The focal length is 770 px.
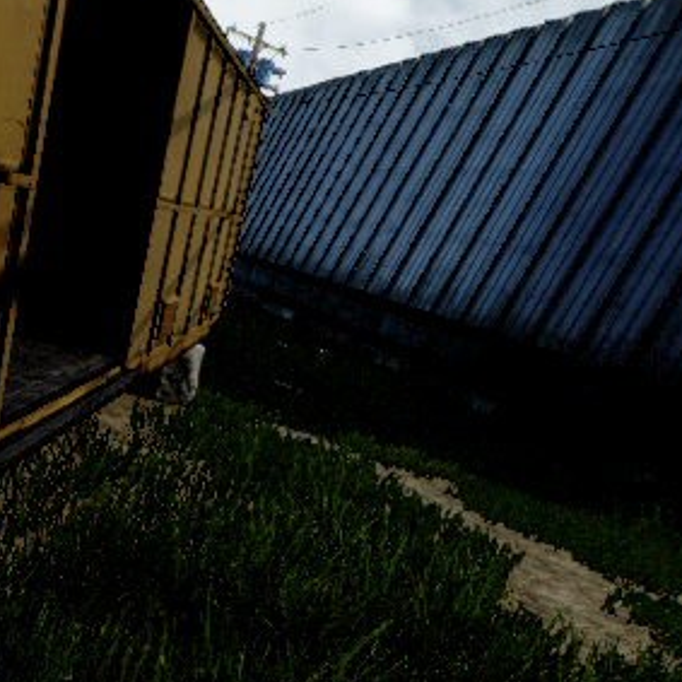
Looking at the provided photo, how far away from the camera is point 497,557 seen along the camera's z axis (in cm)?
819

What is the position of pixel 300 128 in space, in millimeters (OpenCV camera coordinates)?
(-2322, -10692, 39958)

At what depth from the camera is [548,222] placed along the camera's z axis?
20.2 metres

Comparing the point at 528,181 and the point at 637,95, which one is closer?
the point at 637,95

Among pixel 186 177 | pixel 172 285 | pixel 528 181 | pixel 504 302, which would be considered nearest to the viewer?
pixel 186 177

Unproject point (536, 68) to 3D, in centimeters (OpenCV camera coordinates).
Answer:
(562, -802, 2429)

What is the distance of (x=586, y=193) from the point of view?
64.3ft

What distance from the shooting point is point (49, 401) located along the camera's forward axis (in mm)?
5056

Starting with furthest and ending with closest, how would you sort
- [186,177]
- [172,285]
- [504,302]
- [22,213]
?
1. [504,302]
2. [172,285]
3. [186,177]
4. [22,213]

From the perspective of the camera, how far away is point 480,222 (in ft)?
73.4

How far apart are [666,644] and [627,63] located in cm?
1740

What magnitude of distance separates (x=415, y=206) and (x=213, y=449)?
19.6m

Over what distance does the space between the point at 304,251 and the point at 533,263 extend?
13.7 meters

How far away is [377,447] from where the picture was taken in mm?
10615

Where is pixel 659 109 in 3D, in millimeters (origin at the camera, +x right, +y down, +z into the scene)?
(7152, -5245, 19034)

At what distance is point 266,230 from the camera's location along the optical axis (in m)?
36.9

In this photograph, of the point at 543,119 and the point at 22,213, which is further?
the point at 543,119

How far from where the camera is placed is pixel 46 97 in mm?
3871

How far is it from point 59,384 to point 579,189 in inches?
668

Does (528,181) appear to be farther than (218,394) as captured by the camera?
Yes

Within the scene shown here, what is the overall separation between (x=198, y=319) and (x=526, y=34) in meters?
19.8

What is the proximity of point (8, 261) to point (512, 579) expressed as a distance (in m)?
5.72

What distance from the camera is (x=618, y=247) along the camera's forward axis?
1785 centimetres
